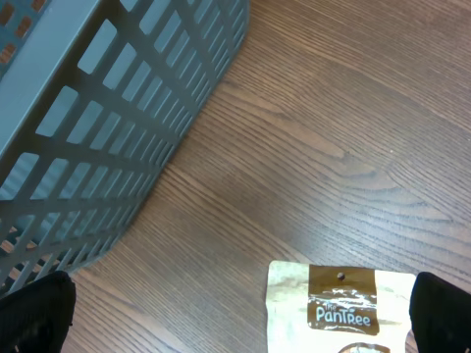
Report the distance the grey plastic basket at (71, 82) lies ahead of the fingertips along the gripper's heading. (in inches) -> 3.0 inches
Distance from the jaw tips to the snack bag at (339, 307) along the approach axis (inches)? -> 6.8 inches
How far across, left or right, is the snack bag from the jaws (inches)? -> 4.2 inches right
